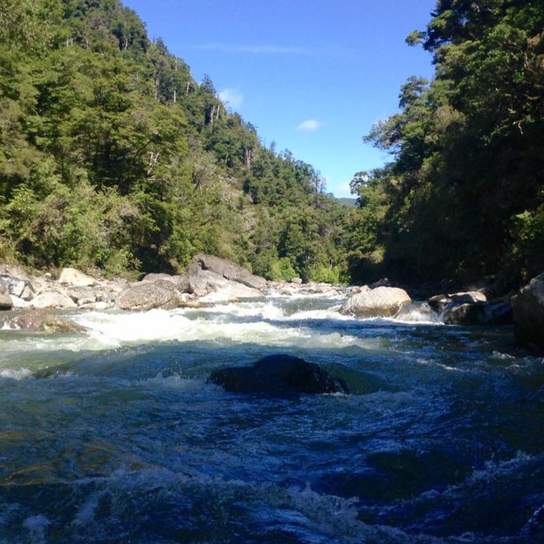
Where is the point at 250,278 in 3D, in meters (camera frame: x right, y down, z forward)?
(-1.70, 0.54, 39.96)

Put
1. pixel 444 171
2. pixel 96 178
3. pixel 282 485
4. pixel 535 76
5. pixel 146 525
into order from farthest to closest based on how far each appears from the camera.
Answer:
pixel 96 178, pixel 444 171, pixel 535 76, pixel 282 485, pixel 146 525

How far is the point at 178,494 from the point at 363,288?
3429 cm

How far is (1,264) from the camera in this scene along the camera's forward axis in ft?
68.0

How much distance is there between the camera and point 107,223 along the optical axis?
27600 mm

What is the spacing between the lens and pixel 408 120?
122 feet

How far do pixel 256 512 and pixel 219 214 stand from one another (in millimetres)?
43371

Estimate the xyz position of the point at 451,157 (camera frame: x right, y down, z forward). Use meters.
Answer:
(7.12, -4.54, 20.35)

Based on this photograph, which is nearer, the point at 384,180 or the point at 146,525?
the point at 146,525

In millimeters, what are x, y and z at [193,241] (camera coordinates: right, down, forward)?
(-6175, -2421, 39920)

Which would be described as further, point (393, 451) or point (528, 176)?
point (528, 176)

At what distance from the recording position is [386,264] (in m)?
41.2

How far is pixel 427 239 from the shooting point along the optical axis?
87.6 ft

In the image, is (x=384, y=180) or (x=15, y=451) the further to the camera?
(x=384, y=180)

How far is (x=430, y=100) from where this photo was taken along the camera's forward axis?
3548cm

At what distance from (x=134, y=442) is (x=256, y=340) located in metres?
6.78

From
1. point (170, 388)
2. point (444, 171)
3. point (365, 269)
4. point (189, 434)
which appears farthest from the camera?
point (365, 269)

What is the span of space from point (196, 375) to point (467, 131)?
615 inches

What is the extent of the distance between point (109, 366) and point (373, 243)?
41614 mm

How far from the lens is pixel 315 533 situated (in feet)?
10.0

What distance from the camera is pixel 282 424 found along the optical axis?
540 cm

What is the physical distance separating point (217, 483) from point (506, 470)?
7.40ft

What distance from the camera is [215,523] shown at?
3180 mm
